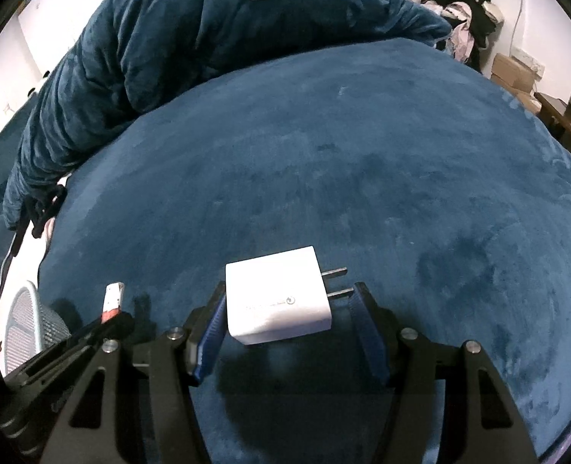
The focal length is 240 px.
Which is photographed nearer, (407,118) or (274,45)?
(407,118)

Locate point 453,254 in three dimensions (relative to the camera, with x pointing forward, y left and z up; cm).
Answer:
(13.8, -12.2, -1.7)

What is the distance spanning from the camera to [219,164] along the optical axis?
0.849 feet

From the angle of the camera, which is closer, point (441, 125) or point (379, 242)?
point (379, 242)

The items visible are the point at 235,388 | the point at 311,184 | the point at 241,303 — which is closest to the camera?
the point at 241,303

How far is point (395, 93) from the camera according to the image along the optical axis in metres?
0.267

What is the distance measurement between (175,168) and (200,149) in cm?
4.3

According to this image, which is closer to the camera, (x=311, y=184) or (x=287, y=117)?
(x=311, y=184)

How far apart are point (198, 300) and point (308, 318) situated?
11.4cm

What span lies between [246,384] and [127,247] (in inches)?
8.07

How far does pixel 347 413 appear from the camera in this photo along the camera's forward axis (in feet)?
0.344

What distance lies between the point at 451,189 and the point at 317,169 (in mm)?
128

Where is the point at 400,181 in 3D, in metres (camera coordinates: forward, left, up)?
(0.184, -0.101, 0.044)

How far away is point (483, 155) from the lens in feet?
0.568

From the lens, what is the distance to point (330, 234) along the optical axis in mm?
175

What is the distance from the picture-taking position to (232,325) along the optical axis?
3.61 inches

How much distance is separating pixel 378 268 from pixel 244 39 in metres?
0.526

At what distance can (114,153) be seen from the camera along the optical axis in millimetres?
403

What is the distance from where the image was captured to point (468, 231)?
0.142m

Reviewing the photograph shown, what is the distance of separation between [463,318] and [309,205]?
15.0 cm

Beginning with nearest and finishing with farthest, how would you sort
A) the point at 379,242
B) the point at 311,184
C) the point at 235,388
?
1. the point at 235,388
2. the point at 379,242
3. the point at 311,184

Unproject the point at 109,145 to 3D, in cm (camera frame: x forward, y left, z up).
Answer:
(44.7, 45.6, 22.3)

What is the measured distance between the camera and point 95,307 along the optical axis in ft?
0.638
